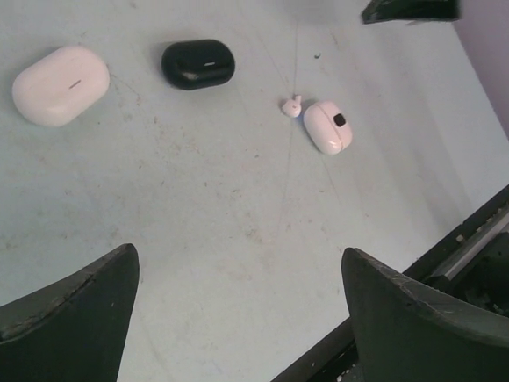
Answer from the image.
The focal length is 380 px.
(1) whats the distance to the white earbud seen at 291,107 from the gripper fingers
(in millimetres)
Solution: 252 mm
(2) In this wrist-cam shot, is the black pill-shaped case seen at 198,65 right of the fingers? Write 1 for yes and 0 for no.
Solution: 0
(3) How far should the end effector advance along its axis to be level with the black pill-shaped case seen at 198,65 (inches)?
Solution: 7.9 in
